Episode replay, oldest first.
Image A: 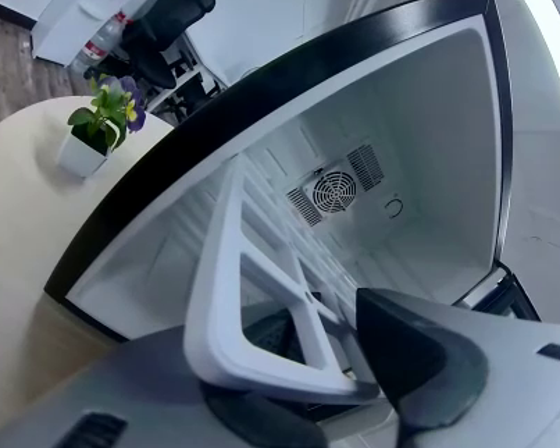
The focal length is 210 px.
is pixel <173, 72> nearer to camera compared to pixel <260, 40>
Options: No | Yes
Yes
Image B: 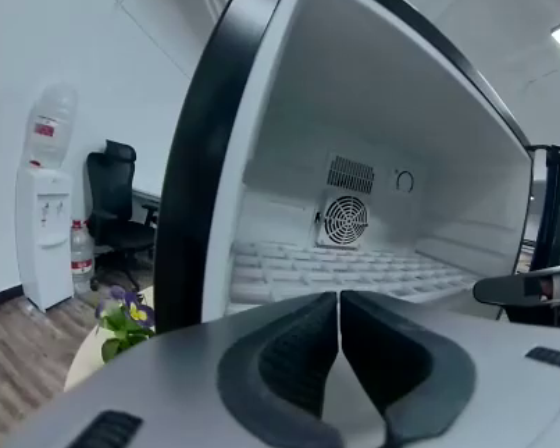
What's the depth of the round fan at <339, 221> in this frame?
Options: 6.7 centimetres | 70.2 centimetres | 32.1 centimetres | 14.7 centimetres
32.1 centimetres
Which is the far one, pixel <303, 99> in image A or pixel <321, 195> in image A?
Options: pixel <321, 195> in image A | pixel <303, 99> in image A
pixel <321, 195> in image A
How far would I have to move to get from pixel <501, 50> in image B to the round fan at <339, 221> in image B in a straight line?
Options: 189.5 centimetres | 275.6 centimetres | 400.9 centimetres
400.9 centimetres
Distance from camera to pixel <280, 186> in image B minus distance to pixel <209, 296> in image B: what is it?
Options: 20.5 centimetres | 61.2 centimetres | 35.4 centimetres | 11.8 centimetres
20.5 centimetres
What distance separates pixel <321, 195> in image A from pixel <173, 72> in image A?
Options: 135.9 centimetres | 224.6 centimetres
224.6 centimetres
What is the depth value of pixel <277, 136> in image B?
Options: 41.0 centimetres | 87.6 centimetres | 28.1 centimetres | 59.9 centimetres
28.1 centimetres
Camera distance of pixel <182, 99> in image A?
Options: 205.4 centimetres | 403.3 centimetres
205.4 centimetres
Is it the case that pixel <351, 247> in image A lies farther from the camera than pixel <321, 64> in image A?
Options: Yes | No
Yes
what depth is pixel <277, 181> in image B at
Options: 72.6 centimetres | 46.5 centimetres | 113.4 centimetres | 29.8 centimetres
29.8 centimetres
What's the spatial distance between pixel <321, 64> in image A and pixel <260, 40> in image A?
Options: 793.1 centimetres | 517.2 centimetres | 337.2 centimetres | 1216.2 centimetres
337.2 centimetres
